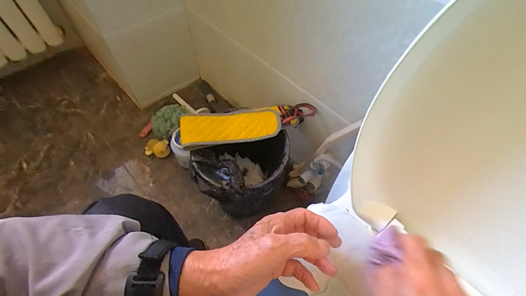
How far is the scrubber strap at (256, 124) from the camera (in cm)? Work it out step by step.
Opposite edges: (179, 126), (316, 112)
Physical size ≈ 35.6 cm
Apparent size = √((316 − 179)² + (126 − 112)²) = 138 px
Focal length ≈ 260 px
Distance = focal length × physical size / apparent size = 260 × 35.6 / 138 = 67.1 cm
